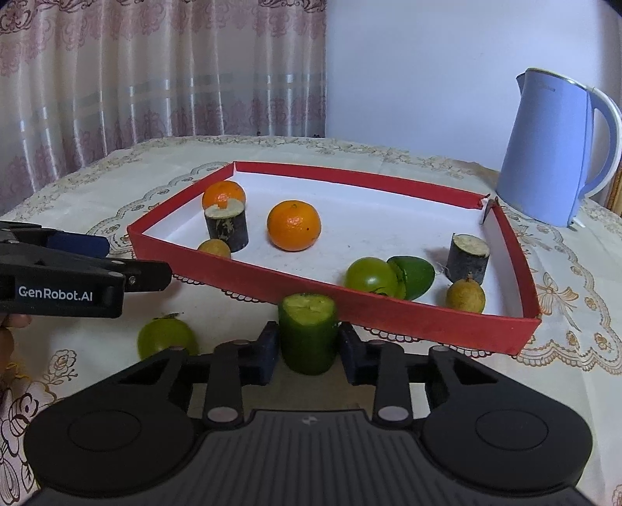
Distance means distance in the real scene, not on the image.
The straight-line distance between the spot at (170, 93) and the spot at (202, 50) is 21 cm.
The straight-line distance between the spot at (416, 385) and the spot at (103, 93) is 100 cm.
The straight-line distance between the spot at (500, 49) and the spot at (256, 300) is 108 cm.
